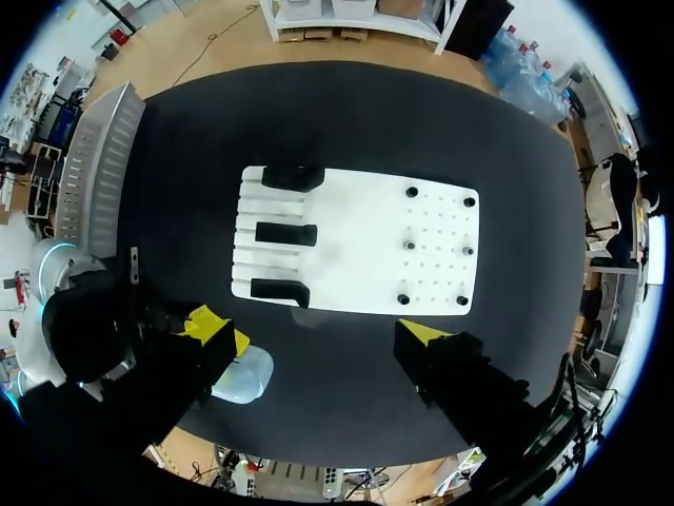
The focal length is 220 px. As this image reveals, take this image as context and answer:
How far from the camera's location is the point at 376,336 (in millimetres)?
244

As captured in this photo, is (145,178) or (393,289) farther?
(145,178)

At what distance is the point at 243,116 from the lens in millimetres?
254

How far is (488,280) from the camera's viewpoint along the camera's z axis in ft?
0.770

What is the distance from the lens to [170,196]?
260mm

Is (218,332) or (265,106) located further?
(265,106)

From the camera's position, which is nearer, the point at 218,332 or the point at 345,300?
the point at 218,332

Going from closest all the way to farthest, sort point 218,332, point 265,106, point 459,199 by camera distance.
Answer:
1. point 218,332
2. point 459,199
3. point 265,106

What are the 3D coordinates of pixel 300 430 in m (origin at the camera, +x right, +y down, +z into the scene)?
(-0.035, 0.279, 0.250)

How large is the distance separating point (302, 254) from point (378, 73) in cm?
27.9

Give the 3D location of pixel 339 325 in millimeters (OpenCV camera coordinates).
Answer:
(18, 92, 247)

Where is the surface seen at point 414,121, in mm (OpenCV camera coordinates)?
(118, -162, 241)

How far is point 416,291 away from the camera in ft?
0.770

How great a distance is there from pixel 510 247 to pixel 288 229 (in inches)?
11.77

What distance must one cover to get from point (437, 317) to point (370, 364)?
0.332 feet

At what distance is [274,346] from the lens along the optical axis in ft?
0.824

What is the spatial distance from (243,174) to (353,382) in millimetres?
292

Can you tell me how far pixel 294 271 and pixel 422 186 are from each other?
0.580 feet

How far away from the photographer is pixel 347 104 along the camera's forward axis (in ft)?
0.809

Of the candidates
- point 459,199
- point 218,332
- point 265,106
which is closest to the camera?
point 218,332

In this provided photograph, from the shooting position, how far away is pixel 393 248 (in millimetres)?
237

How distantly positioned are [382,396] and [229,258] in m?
0.271

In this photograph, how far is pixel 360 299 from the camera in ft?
0.785
